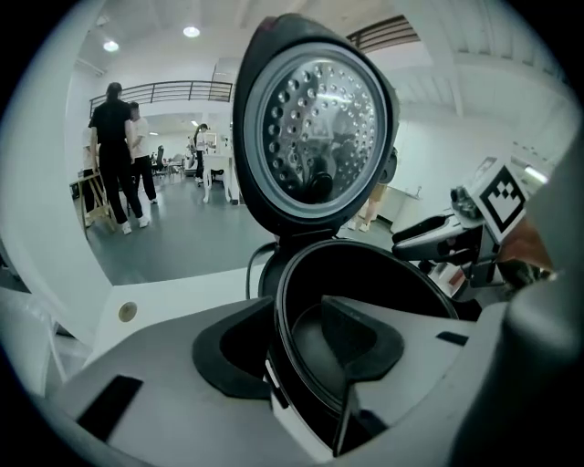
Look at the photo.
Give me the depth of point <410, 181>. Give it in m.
2.07
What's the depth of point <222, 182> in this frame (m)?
3.07
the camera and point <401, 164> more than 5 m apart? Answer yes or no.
no
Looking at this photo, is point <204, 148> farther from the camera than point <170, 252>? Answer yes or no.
yes
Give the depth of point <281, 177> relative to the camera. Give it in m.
0.15
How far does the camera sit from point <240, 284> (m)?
0.34
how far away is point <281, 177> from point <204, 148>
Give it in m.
4.15
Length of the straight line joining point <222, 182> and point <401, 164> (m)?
4.02
